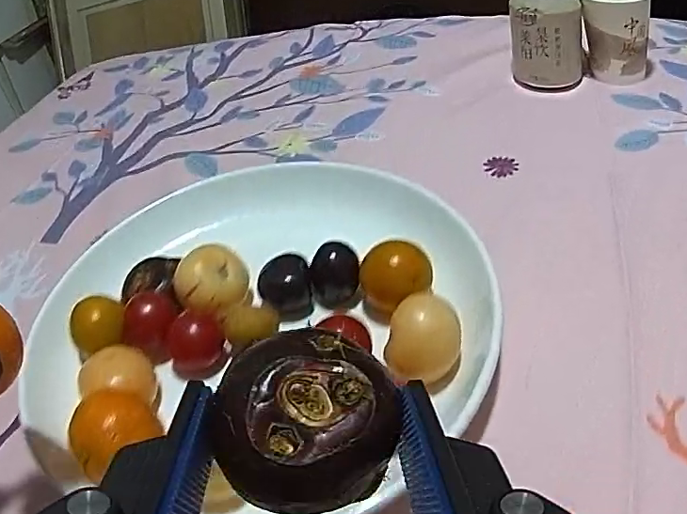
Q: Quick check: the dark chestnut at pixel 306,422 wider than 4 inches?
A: no
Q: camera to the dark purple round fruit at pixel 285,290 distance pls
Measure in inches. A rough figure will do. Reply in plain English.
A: I'd say 12 inches.
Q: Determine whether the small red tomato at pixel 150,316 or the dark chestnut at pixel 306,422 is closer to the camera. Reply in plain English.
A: The dark chestnut is in front.
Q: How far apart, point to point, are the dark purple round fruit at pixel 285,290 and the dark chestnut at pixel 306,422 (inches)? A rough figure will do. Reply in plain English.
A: I get 8 inches.
